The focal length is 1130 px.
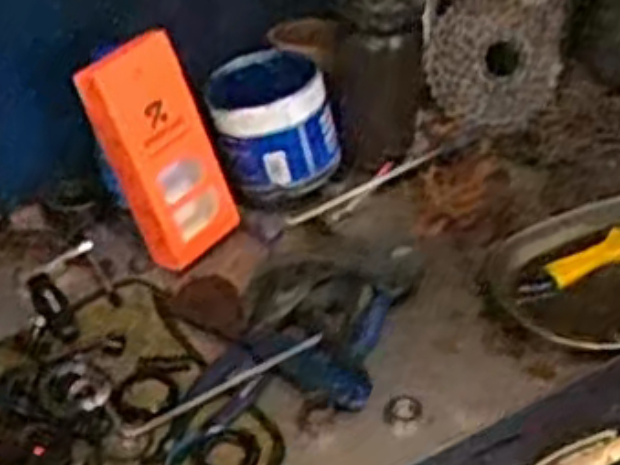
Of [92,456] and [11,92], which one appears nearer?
[92,456]

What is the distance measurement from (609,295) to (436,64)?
0.278 m

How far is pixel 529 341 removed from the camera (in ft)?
2.851

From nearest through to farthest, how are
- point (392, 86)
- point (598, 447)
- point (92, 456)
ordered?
point (92, 456), point (598, 447), point (392, 86)

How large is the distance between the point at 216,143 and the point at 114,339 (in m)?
0.192

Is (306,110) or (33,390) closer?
(33,390)

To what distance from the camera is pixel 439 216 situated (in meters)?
0.991

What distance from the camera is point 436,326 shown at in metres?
0.875

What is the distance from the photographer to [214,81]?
1031 millimetres

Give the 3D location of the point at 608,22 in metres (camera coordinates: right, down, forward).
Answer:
(0.285, -0.199, 1.091)

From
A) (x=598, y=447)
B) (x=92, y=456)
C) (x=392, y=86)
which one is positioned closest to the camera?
(x=92, y=456)

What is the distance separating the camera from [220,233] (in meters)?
0.962

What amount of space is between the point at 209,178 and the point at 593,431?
38.1 centimetres

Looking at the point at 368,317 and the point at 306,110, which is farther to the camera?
the point at 306,110

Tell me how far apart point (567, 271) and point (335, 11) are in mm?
292

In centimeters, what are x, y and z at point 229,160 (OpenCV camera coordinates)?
(-6.9, -6.2, 97.0)

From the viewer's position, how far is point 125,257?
3.117 ft

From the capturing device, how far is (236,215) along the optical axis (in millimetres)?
971

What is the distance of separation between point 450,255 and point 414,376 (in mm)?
152

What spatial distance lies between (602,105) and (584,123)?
0.034 metres

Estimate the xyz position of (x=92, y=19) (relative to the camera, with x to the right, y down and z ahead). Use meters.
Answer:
(-0.180, -0.176, 0.943)

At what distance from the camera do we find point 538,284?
0.902m

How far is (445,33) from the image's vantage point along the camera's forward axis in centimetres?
104.4
